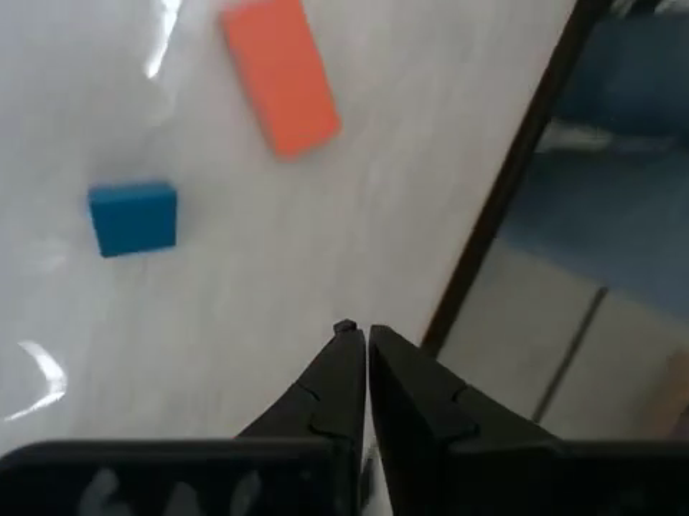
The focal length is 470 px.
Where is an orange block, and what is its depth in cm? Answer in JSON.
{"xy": [266, 23], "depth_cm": 17.4}
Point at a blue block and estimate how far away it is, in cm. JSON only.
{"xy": [135, 208], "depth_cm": 18.1}
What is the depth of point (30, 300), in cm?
18.3
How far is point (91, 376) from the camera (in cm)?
20.4
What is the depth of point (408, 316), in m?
0.277
